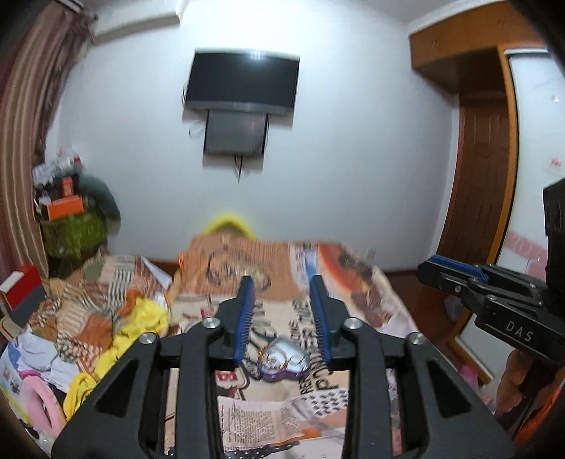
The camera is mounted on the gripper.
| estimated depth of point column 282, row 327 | 46.8 centimeters |
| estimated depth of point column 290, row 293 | 67.1 centimeters |
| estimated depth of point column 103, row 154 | 115.9 centimeters |
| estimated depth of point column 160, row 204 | 138.5 centimeters |
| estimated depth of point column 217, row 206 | 147.6 centimeters |
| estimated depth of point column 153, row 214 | 139.6 centimeters |
